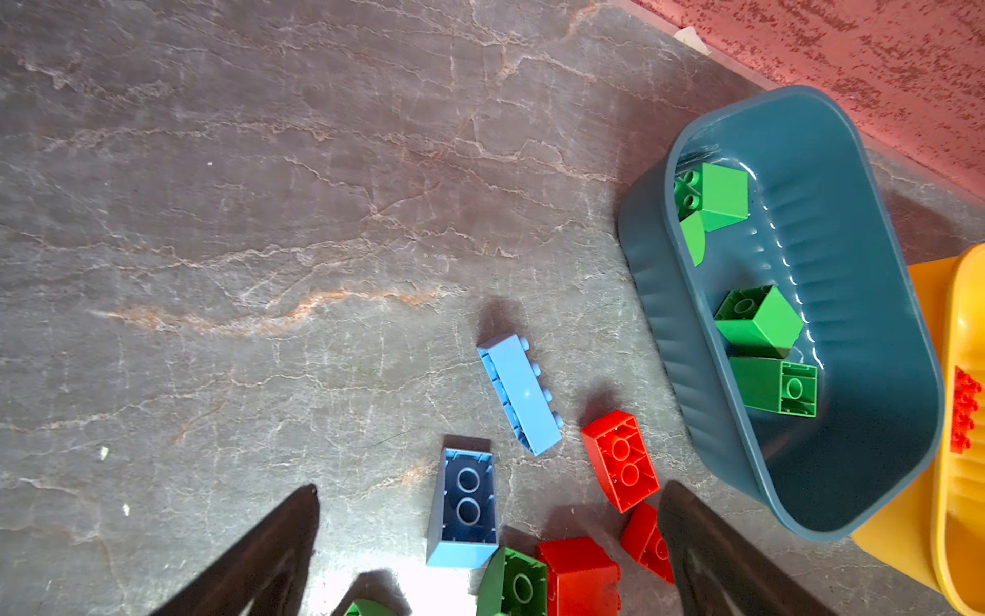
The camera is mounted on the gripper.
How big is the sideways gap from the hand to the dark teal oblong plastic tub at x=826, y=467, and which way?
right 240 mm
Looking down the gripper's axis, how far ahead of the tips is the dark teal oblong plastic tub?
106 mm
How far is the blue brick at x=535, y=424 from the end effector fingertips?
108 mm
